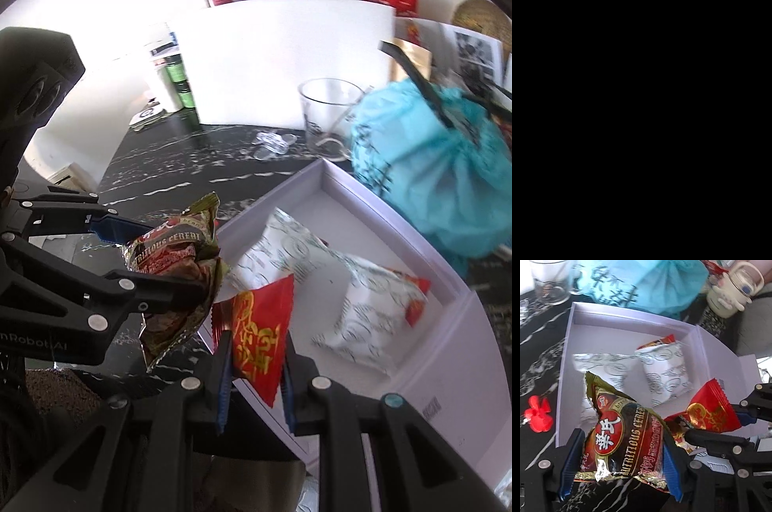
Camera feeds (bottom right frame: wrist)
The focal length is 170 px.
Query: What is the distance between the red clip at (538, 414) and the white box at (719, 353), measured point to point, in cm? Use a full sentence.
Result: The actual distance between the red clip at (538, 414) and the white box at (719, 353) is close to 34.9 cm.
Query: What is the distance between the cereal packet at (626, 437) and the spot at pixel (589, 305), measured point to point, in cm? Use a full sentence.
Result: The actual distance between the cereal packet at (626, 437) and the spot at pixel (589, 305) is close to 22.9 cm.
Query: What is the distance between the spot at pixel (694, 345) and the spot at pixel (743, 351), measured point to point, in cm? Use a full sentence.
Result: The actual distance between the spot at pixel (694, 345) and the spot at pixel (743, 351) is close to 26.3 cm.
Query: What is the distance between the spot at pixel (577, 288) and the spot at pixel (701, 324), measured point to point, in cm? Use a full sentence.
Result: The actual distance between the spot at pixel (577, 288) and the spot at pixel (701, 324) is close to 31.1 cm.
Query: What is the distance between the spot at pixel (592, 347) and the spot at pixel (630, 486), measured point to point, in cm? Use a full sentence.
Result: The actual distance between the spot at pixel (592, 347) and the spot at pixel (630, 486) is close to 24.6 cm.
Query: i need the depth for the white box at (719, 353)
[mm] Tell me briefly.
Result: The depth of the white box at (719, 353) is 326 mm.
